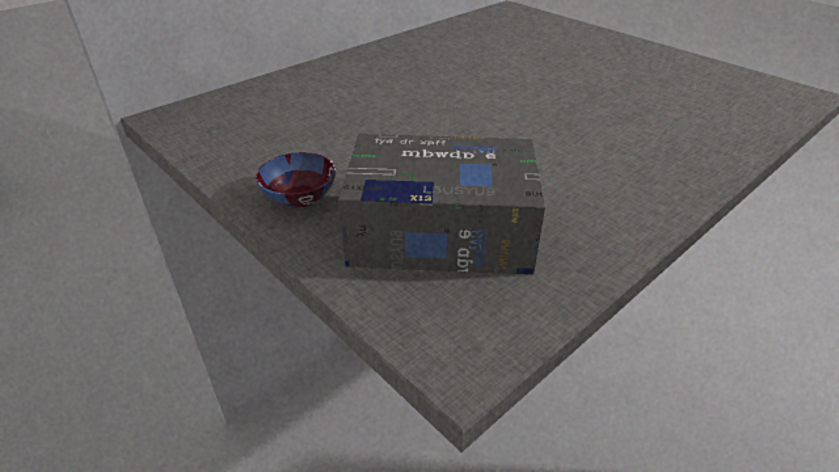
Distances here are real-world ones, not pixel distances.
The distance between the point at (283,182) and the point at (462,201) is 26.5 centimeters.
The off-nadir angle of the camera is 51°.
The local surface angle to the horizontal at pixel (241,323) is 90°.
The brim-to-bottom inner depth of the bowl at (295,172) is 3.3 centimeters.
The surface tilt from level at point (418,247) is 90°.
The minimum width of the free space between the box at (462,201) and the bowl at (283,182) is 3.0 centimeters.
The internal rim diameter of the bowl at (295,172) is 8.8 centimeters.
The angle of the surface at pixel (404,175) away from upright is 90°.
